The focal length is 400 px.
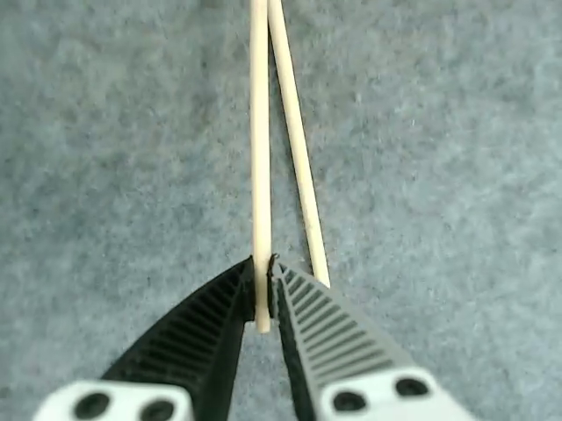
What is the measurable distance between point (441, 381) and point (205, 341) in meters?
0.12

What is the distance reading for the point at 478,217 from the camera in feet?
0.54

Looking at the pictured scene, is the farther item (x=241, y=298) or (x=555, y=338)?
(x=555, y=338)

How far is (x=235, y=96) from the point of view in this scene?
0.15 m

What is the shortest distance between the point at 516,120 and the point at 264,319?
12.9 centimetres

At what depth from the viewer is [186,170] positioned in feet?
0.50

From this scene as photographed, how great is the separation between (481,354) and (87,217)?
0.558 feet

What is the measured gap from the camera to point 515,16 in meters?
0.16

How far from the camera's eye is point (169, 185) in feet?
0.50

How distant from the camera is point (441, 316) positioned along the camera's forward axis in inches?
6.54

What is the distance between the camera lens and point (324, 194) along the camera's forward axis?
0.519ft

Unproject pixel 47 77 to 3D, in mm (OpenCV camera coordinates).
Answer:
(-86, -50, 147)

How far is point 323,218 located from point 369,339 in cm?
7.4

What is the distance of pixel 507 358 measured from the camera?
169mm

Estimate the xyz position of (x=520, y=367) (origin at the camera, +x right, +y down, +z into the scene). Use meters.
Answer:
(0.102, 0.067, 0.169)

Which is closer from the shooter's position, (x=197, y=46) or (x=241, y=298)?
(x=241, y=298)

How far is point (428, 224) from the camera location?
16.3cm

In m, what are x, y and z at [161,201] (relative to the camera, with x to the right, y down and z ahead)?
(-0.046, -0.004, 0.154)

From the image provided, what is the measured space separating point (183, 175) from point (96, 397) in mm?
94

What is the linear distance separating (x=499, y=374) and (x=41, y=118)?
21.1cm

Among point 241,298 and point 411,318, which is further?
point 411,318
